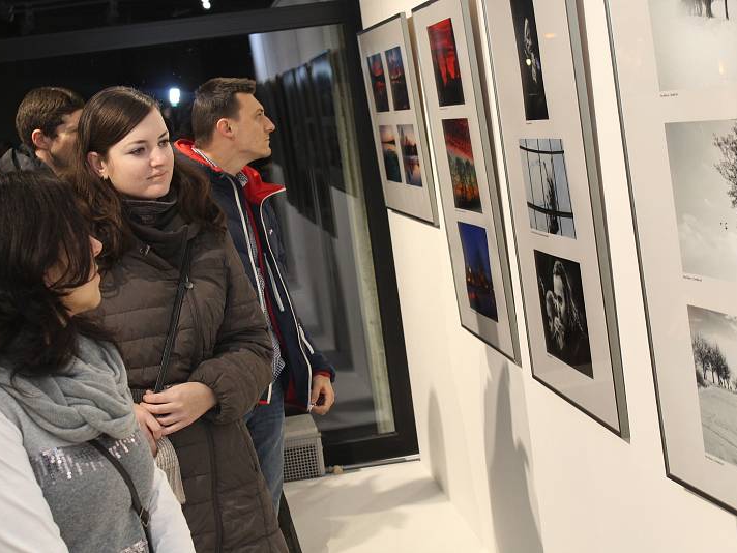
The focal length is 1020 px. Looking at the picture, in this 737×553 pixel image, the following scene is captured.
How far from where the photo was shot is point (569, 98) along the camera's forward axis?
6.91ft

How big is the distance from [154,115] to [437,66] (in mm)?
979

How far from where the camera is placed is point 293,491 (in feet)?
15.9

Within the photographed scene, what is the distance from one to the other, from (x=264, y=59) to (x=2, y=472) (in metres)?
3.74

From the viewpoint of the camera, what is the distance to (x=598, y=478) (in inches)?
95.7

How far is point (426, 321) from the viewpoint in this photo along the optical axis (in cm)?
441

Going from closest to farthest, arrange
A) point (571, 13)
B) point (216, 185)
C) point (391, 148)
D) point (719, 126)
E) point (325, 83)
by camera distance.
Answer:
point (719, 126) → point (571, 13) → point (216, 185) → point (391, 148) → point (325, 83)

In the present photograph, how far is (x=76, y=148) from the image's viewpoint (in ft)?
8.48

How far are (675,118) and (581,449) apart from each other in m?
1.14

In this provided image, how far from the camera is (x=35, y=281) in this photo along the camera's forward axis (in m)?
1.46

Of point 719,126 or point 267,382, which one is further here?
point 267,382

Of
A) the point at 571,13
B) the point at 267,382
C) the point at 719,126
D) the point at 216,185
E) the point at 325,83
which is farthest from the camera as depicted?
the point at 325,83

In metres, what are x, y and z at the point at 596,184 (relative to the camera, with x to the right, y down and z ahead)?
(0.47, -0.19, 2.07)

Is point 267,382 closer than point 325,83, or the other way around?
point 267,382

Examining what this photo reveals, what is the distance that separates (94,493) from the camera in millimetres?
1493

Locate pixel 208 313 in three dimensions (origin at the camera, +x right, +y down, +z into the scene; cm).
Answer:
(-40, 9, 253)

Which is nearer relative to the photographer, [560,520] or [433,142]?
[560,520]

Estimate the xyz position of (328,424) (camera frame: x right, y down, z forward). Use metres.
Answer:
(-0.20, 0.75, 5.15)

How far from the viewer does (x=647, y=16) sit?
165cm

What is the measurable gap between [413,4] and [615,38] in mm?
1799

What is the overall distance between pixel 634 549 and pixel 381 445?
2.91m

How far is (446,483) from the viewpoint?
451cm

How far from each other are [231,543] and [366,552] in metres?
1.71
